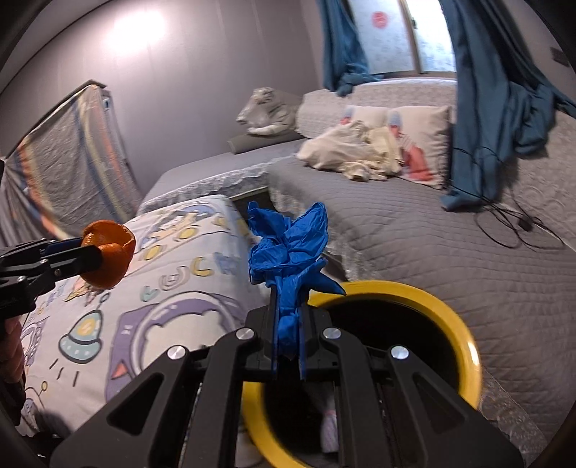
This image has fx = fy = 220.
Tell me how far it is between the crumpled blue sheet at pixel (288, 245) and the point at (337, 102). I need it in centimeters. Return JSON. -> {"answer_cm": 176.9}
What's the distance from my viewpoint to the bin at pixel (450, 317)? I need it in centimeters. Return JSON. -> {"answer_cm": 20.4}
Please compare the point at (193, 178) and the crumpled blue sheet at pixel (288, 245) and say which is nearer to the camera. Return JSON. -> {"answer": "crumpled blue sheet at pixel (288, 245)"}
How far off is the point at (142, 90) from the bin at pixel (450, 317)? I need it in centimeters. Return JSON. -> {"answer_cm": 261.1}
I want to know how far the point at (337, 102) is from the camera. I need it in centimeters. Return JSON. -> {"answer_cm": 149.6}
How far is the point at (284, 172) to the point at (345, 231)? I need it in centimeters. Return JSON. -> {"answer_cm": 60.5}
What's the distance from my viewpoint to the point at (345, 231)? I need it in centimeters. Return JSON. -> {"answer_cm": 68.7}
What's the z-distance of the point at (284, 172) from the camera? I need it in centimeters. Return JSON. -> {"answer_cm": 115.9}
